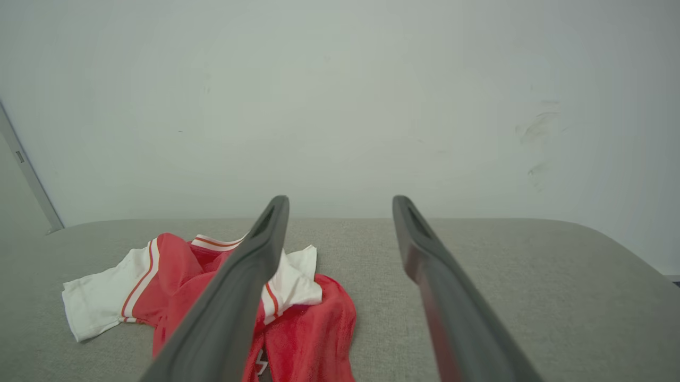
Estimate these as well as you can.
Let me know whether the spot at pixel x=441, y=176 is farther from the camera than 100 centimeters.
no
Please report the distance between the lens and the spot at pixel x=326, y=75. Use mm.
I'd estimate 561 millimeters.
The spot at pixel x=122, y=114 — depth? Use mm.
Roughly 675 millimeters.
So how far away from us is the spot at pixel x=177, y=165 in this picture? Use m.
Looks like 0.708 meters.
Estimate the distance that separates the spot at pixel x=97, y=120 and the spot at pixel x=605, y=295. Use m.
Around 1.091 meters.
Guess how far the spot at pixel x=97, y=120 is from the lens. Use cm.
Close to 69.4 centimeters.
